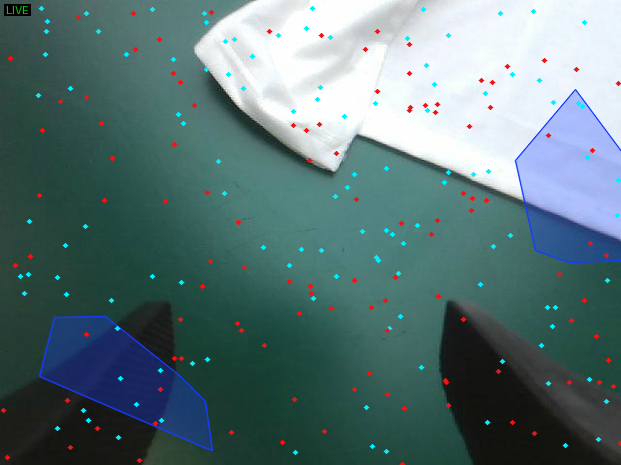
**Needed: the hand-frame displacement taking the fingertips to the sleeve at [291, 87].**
left by 1.0 centimeters, up by 3.4 centimeters and forward by 22.7 centimeters

